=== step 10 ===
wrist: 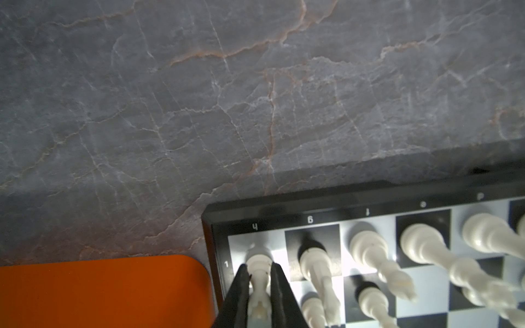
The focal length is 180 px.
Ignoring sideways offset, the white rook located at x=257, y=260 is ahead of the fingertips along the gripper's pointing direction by 1.0 centimeters.
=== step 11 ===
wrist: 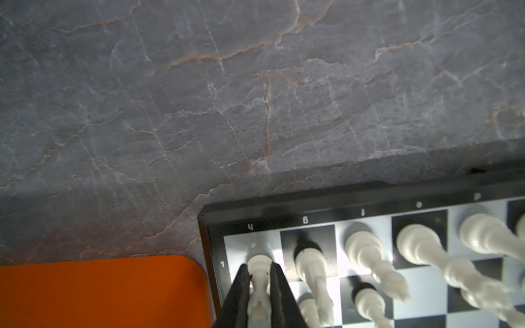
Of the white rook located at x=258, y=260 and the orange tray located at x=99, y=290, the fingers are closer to the white rook.
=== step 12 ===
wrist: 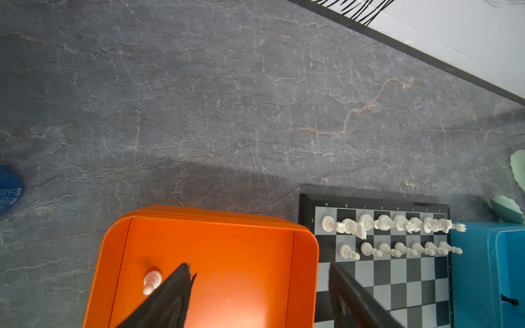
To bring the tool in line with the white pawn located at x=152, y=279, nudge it left.
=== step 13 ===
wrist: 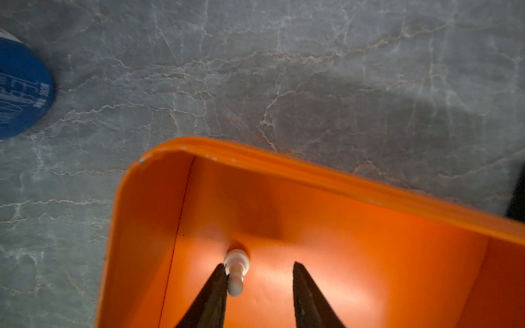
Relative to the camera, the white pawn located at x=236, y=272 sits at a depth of 9.6 centimeters.
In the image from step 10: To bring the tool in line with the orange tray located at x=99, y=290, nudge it left.
